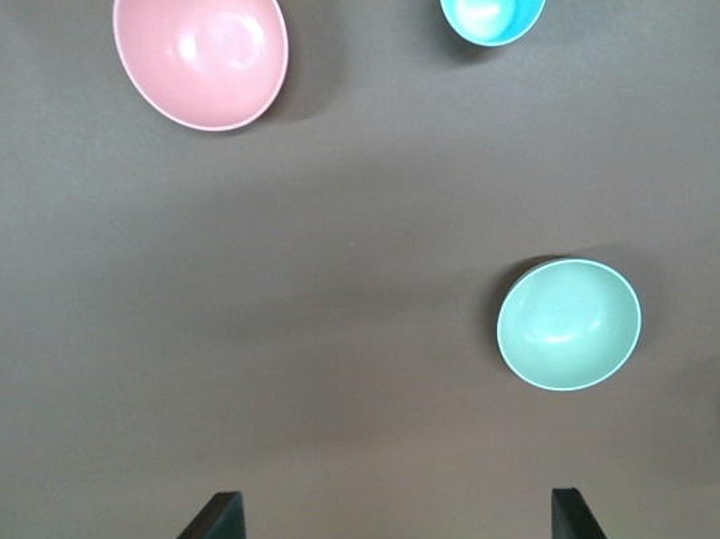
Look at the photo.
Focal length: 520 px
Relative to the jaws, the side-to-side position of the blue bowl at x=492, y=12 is 6.3 centimeters right.
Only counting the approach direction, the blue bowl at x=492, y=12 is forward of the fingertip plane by 30.8 centimeters.
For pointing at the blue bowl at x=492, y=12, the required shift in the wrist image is up.
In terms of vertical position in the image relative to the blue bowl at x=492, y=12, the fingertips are further down.
